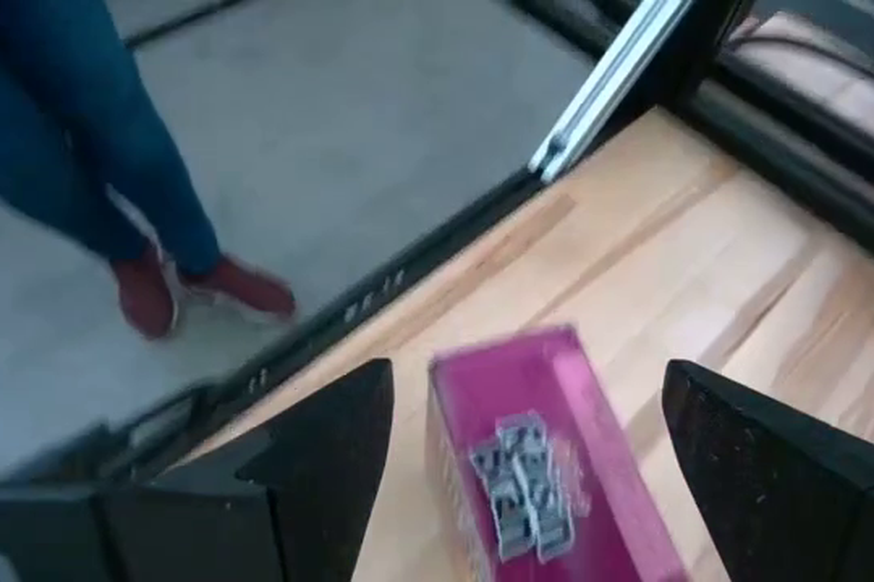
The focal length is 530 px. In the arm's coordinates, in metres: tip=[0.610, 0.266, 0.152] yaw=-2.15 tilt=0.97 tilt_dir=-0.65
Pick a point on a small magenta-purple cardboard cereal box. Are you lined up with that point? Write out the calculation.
Small magenta-purple cardboard cereal box: pixel (544, 453)
Going straight down, the gripper lands at: (521, 408)
Offset right in the image ≈ 0.004 m
Offset up in the image ≈ -0.010 m
Image right, in the arm's axes = (cos(yaw), sin(yaw)) = (cos(-2.15), sin(-2.15)) = (-0.547, -0.837)
Image up, in the arm's axes = (-sin(yaw), cos(yaw)) = (0.837, -0.547)
Move = offset right × image right + offset up × image up = 0.004 × (-0.547, -0.837) + (-0.010) × (0.837, -0.547) = (-0.011, 0.002) m
Target = tip + move = (0.610, 0.266) + (-0.011, 0.002) = (0.599, 0.268) m
Distance to move = √((-0.011)² + 0.002²) = 0.011 m
Lined up (within 0.02 m)? 0.011 < 0.02, so yes
